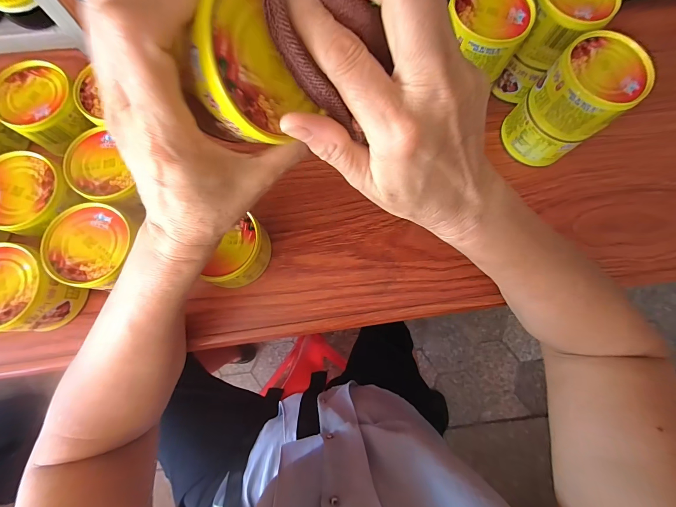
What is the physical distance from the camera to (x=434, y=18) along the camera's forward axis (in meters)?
0.115

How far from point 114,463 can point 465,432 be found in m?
1.094

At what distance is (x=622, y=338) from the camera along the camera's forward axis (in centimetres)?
23.5

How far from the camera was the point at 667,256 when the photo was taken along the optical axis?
12.50 inches

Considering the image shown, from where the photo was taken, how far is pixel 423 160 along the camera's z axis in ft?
0.474

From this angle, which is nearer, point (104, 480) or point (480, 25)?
point (104, 480)

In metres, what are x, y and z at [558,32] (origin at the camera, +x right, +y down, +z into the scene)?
(0.198, -0.198, 0.266)

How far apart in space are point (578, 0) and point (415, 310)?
1.026 feet

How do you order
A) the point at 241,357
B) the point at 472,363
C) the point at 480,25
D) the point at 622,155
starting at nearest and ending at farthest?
the point at 480,25 < the point at 622,155 < the point at 241,357 < the point at 472,363

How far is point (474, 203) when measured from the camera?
0.182 meters

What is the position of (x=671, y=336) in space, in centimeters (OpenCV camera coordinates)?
(126.7, 31.7, 112.5)

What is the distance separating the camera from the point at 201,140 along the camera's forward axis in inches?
5.38

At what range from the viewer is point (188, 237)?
0.564ft

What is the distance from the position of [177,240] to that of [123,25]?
0.344 feet

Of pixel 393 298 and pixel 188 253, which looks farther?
pixel 393 298

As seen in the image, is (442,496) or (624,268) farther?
(624,268)

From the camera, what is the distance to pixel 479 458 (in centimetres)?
98.6

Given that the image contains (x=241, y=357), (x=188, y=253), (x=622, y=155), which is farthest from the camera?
(x=241, y=357)

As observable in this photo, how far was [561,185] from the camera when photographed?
330 millimetres

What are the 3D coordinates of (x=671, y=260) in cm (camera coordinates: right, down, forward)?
(35.5, 0.7, 31.6)

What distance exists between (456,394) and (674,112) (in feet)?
3.153

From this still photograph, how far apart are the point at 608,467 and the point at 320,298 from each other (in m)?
0.234

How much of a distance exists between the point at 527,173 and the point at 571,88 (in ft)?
0.322
